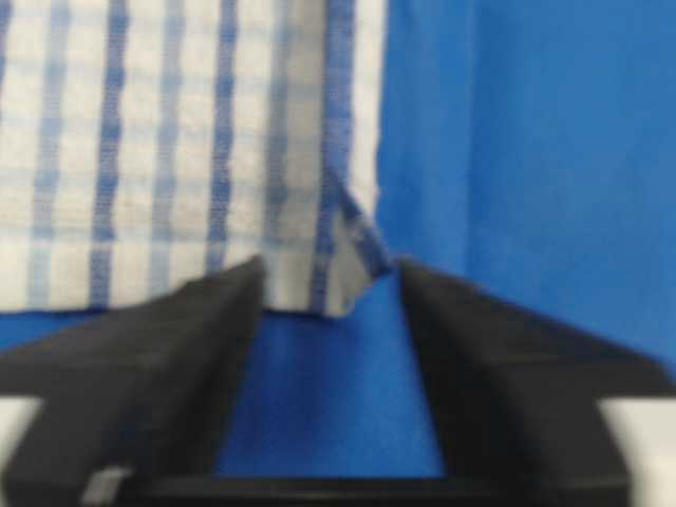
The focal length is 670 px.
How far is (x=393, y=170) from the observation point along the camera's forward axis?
165 mm

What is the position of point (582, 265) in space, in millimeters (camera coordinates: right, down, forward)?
(67, 4, 175)

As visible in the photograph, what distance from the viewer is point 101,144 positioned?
15.3 cm

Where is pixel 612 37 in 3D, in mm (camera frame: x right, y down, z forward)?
(78, -58, 182)

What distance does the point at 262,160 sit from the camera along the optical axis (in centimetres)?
15.9

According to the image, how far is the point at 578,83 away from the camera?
17.8 cm

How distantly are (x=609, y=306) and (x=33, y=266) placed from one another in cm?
14.3

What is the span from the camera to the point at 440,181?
16.8 cm

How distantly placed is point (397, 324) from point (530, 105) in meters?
0.07

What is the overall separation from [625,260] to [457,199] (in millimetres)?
50

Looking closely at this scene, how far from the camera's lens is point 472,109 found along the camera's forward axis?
17.1 cm

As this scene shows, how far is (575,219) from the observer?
176 millimetres

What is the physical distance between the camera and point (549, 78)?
177 mm

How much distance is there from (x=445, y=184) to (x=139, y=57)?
7.9 centimetres

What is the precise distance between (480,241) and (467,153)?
0.88 inches

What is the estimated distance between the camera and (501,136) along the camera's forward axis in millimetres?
172

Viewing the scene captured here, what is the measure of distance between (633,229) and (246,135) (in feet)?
0.34

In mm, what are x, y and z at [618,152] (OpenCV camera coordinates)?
(78, -26, 180)
